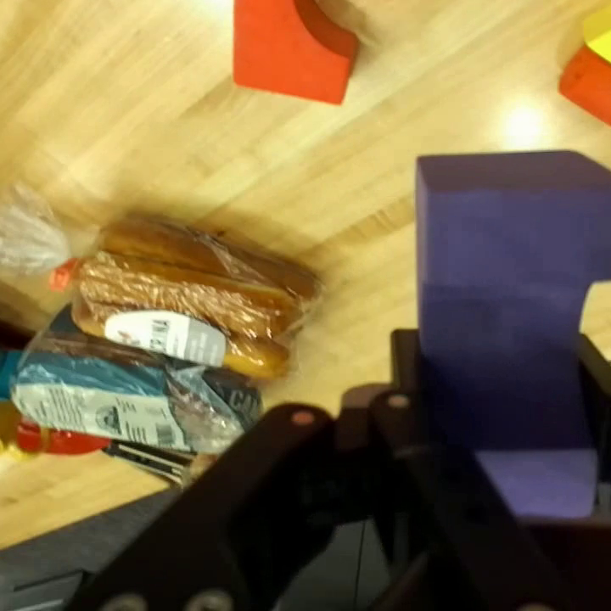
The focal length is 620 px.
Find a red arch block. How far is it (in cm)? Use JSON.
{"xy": [295, 52], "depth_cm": 38.9}
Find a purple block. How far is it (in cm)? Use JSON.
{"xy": [521, 210], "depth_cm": 11.9}
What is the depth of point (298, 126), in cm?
47.0
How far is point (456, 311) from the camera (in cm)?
13.2
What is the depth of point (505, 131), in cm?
45.5
